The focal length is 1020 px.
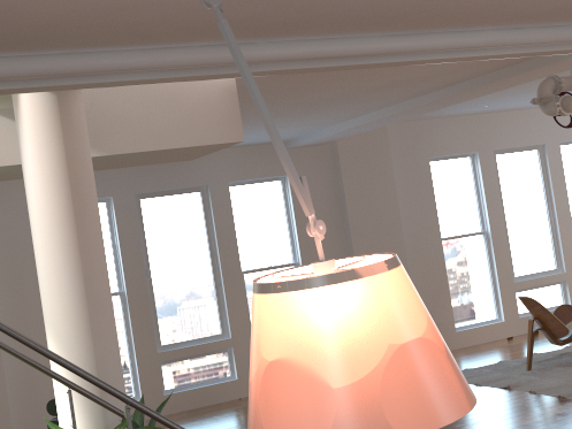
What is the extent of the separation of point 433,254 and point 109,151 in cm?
717

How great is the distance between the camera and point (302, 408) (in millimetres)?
1428

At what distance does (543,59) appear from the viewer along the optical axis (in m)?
7.54

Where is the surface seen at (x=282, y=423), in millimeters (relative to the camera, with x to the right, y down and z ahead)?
(-5, 297, 1448)

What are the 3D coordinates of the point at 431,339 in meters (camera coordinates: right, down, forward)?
(0.21, 0.18, 1.48)

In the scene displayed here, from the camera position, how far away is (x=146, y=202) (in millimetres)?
10821

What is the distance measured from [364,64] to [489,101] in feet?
25.6

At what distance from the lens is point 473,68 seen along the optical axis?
25.2 ft

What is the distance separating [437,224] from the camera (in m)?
12.3

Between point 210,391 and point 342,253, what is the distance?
2213 mm

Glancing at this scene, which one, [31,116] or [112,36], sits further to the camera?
[31,116]

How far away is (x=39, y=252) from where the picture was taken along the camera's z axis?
4.77m

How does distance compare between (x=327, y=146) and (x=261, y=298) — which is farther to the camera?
(x=327, y=146)

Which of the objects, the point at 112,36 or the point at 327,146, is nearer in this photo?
the point at 112,36

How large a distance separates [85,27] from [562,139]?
11.2m

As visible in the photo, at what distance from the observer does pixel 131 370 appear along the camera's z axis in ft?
34.7

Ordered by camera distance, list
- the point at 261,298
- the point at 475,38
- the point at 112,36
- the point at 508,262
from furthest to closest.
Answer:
the point at 508,262 → the point at 475,38 → the point at 112,36 → the point at 261,298

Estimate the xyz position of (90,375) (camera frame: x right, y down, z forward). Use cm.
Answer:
(-66, 54, 343)

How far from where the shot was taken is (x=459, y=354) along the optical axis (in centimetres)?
1181

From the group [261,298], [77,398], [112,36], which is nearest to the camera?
[261,298]

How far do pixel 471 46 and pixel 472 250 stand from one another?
8.98 meters

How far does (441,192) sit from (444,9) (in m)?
9.25

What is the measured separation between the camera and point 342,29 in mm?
3467
